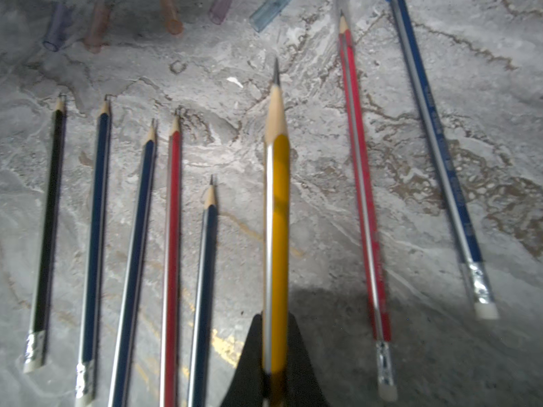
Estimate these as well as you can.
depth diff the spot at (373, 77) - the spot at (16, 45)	-116 mm
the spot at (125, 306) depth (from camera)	134 mm
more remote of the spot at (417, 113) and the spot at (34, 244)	the spot at (34, 244)
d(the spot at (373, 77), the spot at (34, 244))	251 mm
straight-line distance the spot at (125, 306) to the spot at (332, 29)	201 mm
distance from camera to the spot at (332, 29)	143 mm
